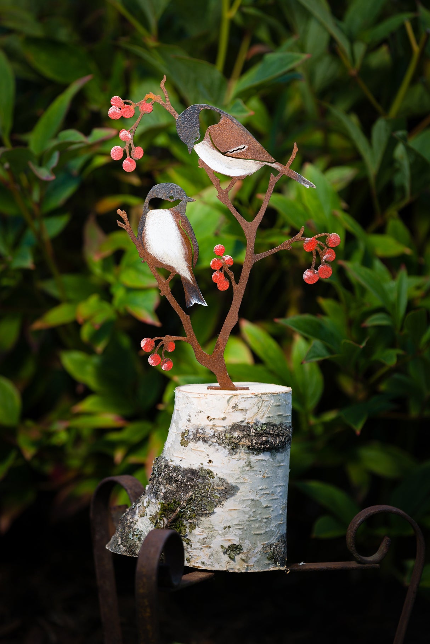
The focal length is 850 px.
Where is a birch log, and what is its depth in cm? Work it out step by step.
Position in the image: (220, 480)
Opposite edges: (187, 564), (258, 382)
Span in the image = sqrt((258 - 187)^2 + (564 - 382)^2) = 195 px
Actual span ≈ 17.2 cm
Depth = focal length * actual span / span in the image = 850 * 17.2 / 195 = 75.0 cm
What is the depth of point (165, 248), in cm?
77.7
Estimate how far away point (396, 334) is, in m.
0.985
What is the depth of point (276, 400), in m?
0.754
